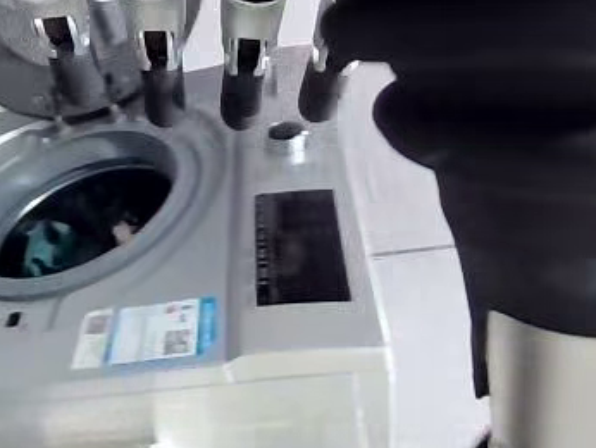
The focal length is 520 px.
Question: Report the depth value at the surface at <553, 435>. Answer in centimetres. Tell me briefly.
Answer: The surface at <553, 435> appears at a camera distance of 7.5 cm.

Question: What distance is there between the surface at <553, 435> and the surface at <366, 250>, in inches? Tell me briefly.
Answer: Taking depth into account, the surface at <553, 435> and the surface at <366, 250> are 15.6 in apart.

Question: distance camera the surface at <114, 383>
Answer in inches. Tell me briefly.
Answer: Measured from the camera, the surface at <114, 383> is 18.6 in away.

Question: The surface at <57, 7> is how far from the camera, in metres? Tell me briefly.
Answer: Relative to the camera, the surface at <57, 7> sits at a depth of 0.138 m.

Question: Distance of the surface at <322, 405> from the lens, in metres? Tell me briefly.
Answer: Along the camera's viewing axis, the surface at <322, 405> is 0.502 m out.

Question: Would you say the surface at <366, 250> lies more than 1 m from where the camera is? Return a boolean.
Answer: false

